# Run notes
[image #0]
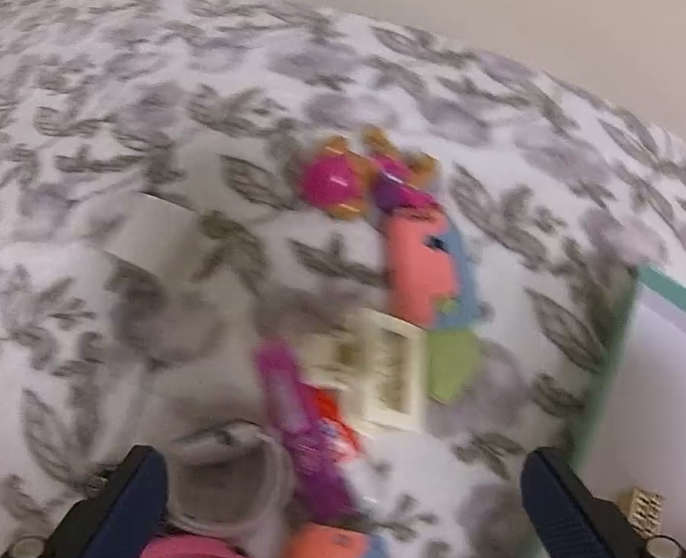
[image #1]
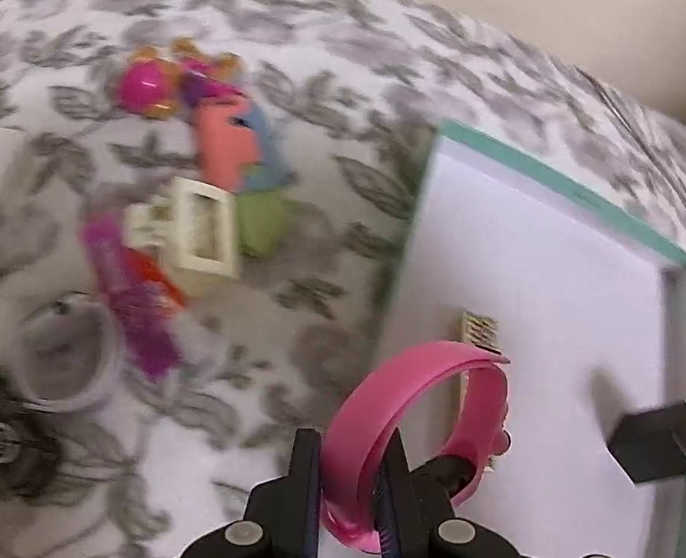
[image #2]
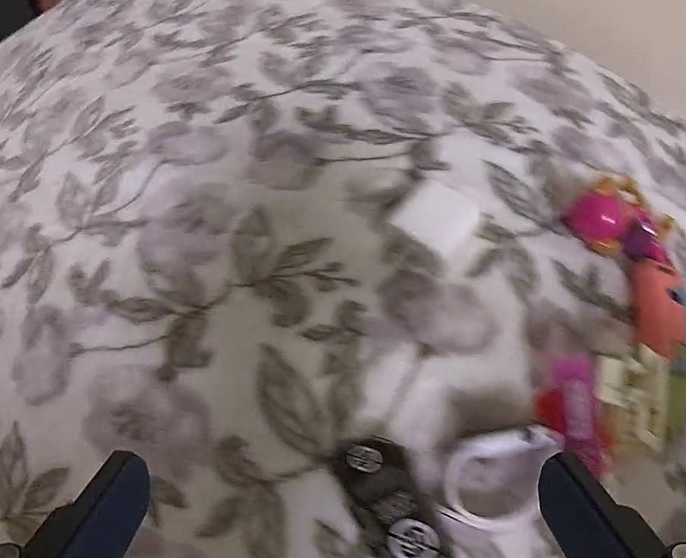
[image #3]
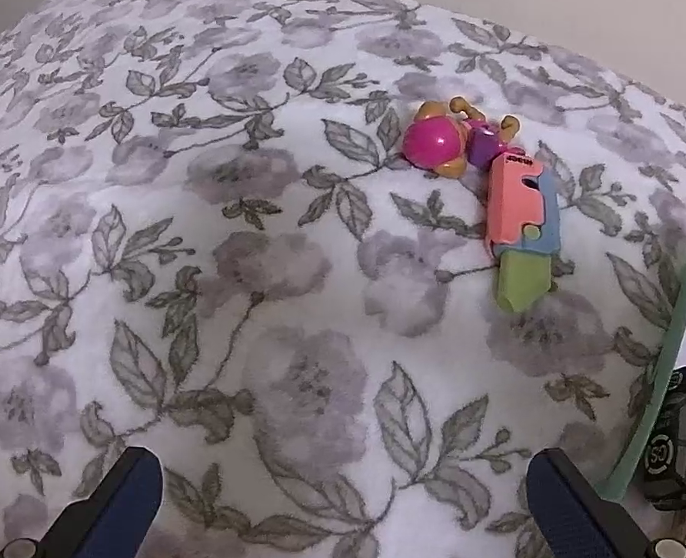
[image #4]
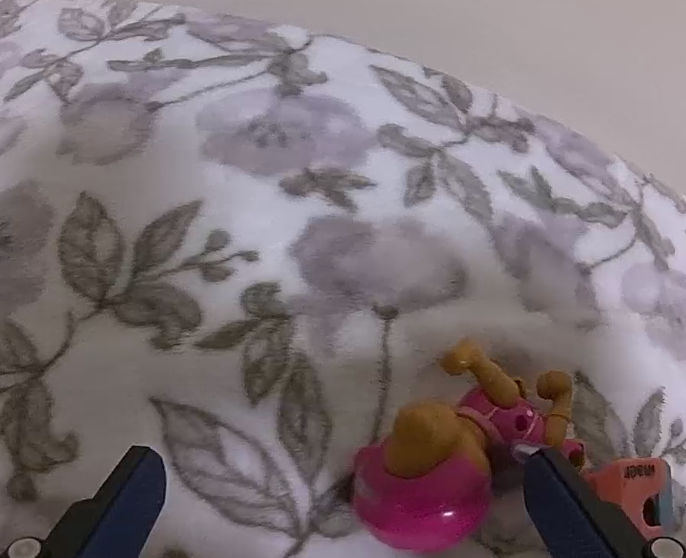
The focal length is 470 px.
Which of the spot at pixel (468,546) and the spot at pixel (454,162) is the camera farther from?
The spot at pixel (454,162) is the farther one.
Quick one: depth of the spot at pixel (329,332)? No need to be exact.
The depth is 16 centimeters.
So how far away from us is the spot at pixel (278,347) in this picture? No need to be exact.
Approximately 15 centimeters.
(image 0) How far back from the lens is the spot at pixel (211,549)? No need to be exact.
That's 16 centimeters.
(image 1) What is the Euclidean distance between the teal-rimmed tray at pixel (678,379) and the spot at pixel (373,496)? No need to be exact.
It's about 29 centimeters.
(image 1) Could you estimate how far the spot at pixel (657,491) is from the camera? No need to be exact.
The depth is 24 centimeters.
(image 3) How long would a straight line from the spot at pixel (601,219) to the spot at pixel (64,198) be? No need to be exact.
About 37 centimeters.
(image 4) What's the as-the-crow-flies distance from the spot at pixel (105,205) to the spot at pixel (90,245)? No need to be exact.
roughly 2 centimeters
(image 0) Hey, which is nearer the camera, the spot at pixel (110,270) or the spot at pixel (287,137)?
It's the spot at pixel (110,270).
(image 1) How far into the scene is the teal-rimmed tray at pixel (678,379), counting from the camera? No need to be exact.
The depth is 27 centimeters.
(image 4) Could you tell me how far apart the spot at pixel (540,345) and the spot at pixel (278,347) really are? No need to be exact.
approx 10 centimeters
